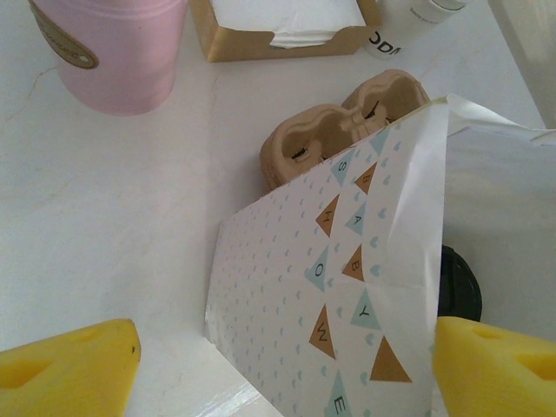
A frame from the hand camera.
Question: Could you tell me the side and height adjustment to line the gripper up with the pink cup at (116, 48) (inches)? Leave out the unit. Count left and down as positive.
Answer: [4.4, -2.8]

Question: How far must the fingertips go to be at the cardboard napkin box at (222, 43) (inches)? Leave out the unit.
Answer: 12.7

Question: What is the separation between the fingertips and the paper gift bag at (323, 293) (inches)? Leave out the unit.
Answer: 1.3

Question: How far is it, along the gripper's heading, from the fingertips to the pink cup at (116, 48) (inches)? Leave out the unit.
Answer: 7.2

